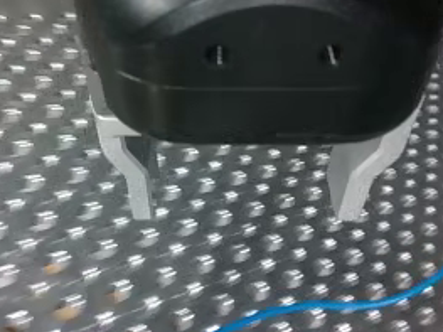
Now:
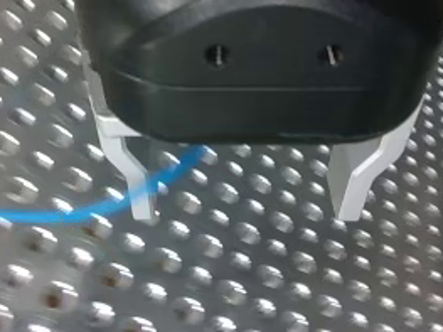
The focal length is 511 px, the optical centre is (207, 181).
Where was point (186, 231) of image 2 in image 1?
[408, 303]
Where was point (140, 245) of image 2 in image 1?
[380, 316]
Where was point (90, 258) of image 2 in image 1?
[350, 328]
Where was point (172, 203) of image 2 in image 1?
[393, 280]
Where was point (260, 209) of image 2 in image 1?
out of view
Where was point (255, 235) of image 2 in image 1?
out of view
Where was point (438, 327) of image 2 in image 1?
out of view
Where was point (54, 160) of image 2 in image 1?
[308, 253]
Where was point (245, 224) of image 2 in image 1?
out of view
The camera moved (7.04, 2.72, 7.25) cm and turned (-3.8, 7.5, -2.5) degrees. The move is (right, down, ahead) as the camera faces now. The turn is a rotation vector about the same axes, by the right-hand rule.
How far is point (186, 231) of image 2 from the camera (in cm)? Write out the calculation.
In image 1: (408, 303)
Lens distortion: small
With the camera's turn undone = (408, 303) rotated by (3.8, -7.5, 2.5) degrees = (328, 270)
Shift in x = 328 - 186 = 142 px
Pixels from centre = 328 - 207 = 121 px
Depth = (focal length * move right - pixels from centre * move ahead) / shift = (511 * 7.04 - 121 * 7.25) / 142 = (3597.44 - 877.25) / 142 = 2720.19 / 142 = 19.2 cm
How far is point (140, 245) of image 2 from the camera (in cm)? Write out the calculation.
In image 1: (380, 316)
Lens distortion: small
With the camera's turn undone = (380, 316) rotated by (3.8, -7.5, 2.5) degrees = (301, 282)
Shift in x = 301 - 140 = 161 px
Pixels from centre = 301 - 207 = 94 px
Depth = (focal length * move right - pixels from centre * move ahead) / shift = (511 * 7.04 - 94 * 7.25) / 161 = (3597.44 - 681.5) / 161 = 2915.94 / 161 = 18.1 cm
